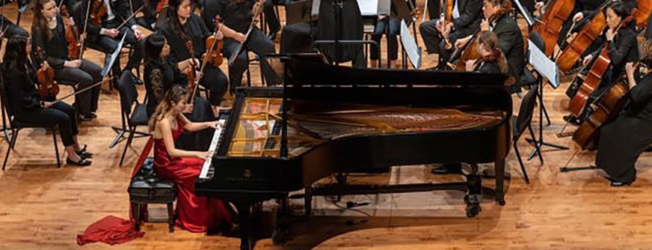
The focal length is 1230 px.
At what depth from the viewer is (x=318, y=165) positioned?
7838 millimetres

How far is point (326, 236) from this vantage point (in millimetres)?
8485

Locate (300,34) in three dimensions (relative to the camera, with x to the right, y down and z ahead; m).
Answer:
(-0.23, -0.81, 10.95)

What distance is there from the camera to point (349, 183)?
9.28 metres

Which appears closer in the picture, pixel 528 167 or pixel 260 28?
pixel 528 167

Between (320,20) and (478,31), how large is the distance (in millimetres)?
1485

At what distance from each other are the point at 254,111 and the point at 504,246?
1.96 meters

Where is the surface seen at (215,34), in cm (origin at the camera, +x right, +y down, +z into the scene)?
(-92, -76, 1024)

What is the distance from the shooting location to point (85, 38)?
1084cm

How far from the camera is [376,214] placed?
8.80 metres

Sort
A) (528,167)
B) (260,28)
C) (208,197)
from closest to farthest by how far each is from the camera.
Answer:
(208,197) → (528,167) → (260,28)

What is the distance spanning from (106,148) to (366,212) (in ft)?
7.94

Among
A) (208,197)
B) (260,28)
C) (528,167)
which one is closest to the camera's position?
(208,197)

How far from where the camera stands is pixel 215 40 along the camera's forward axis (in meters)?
9.98

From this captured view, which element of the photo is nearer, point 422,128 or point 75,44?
point 422,128

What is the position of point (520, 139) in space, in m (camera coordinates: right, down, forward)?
(1.59, 0.12, 10.03)

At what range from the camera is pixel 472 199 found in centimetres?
865

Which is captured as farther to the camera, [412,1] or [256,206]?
[412,1]

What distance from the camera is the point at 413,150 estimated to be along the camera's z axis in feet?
26.4

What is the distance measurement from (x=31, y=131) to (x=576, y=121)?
4550 millimetres

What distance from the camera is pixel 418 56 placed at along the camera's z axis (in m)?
9.69

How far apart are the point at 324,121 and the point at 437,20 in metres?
3.09

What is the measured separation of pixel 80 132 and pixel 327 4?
7.69ft
